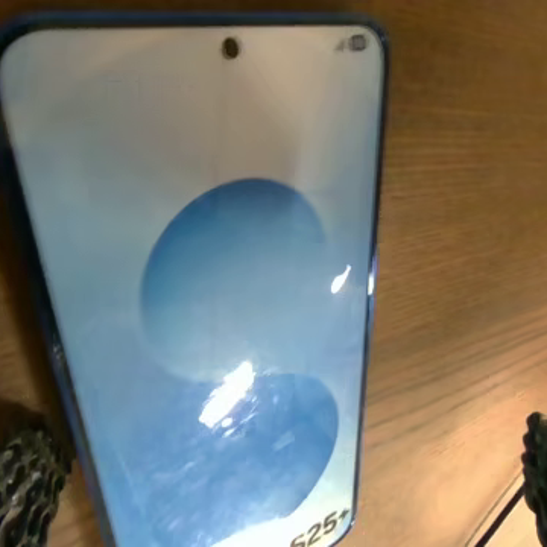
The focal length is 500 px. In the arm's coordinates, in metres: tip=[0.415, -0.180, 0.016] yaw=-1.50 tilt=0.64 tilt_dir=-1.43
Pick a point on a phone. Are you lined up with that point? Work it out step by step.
Phone: at (184, 126)
Where the gripper would land if it went straight down: (232, 390)
Gap right in the picture ≈ -0.007 m
Gap up in the picture ≈ 0.058 m
Picture right, in the arm's axes = (cos(yaw), sin(yaw)) = (cos(-1.50), sin(-1.50)) = (0.071, -0.997)
Picture up, in the arm's axes = (-sin(yaw), cos(yaw)) = (0.997, 0.071)
Move = gap right × picture right + gap up × picture up = -0.007 × (0.071, -0.997) + 0.058 × (0.997, 0.071) = (0.057, 0.011) m
Goal = tip + move = (0.415, -0.180) + (0.057, 0.011) = (0.472, -0.169) m
Length of the move = √(0.057² + 0.011²) = 0.058 m
Lined up (within 0.02 m)? 0.058 ≥ 0.02, so no
